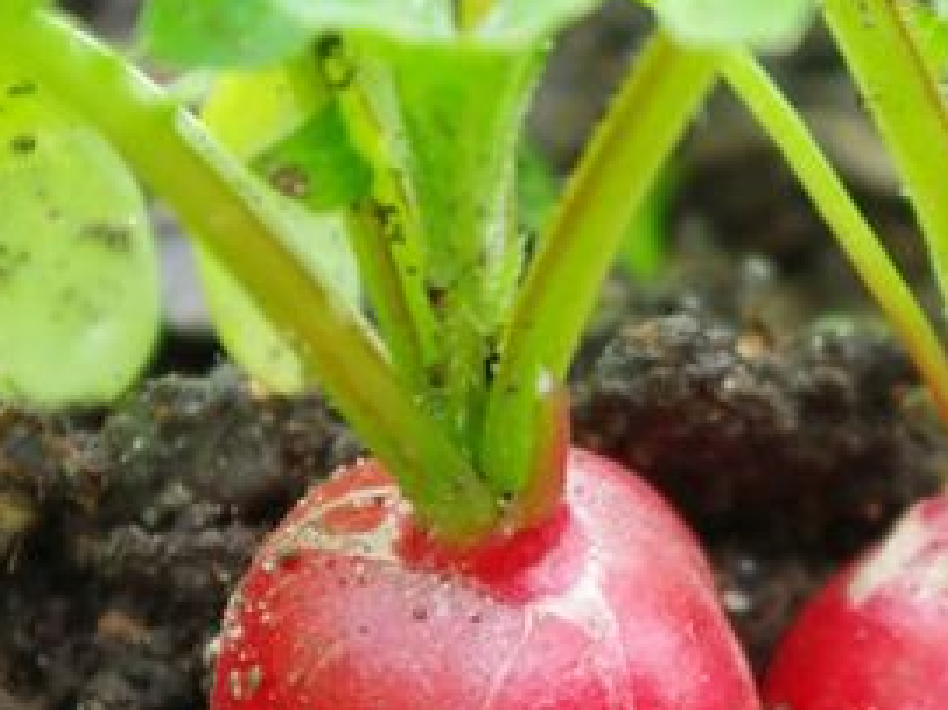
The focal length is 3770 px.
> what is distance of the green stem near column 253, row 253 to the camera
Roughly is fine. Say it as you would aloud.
One hundred seventy-three millimetres
